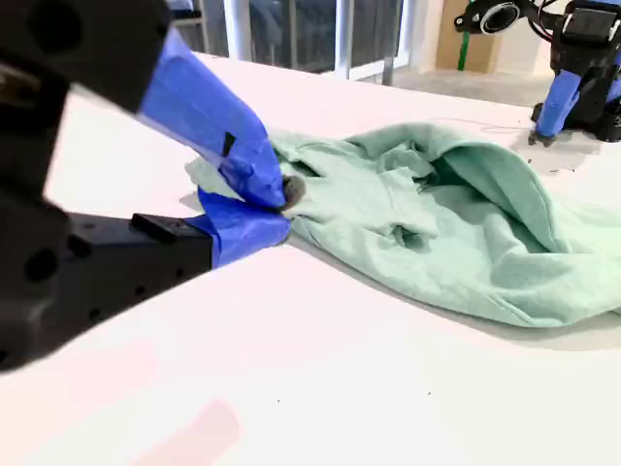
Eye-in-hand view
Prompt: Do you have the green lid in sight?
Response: no

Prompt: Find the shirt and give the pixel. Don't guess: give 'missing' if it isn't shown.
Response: 436,223

